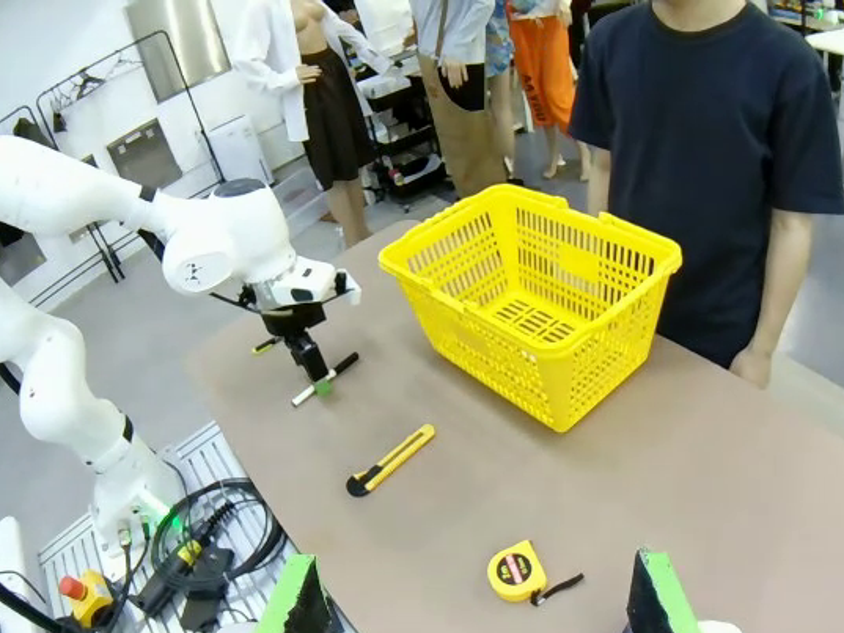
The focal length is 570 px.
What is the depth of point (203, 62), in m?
3.42
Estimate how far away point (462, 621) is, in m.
0.59
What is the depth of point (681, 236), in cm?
80.7
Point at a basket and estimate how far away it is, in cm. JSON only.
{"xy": [532, 291], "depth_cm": 93.6}
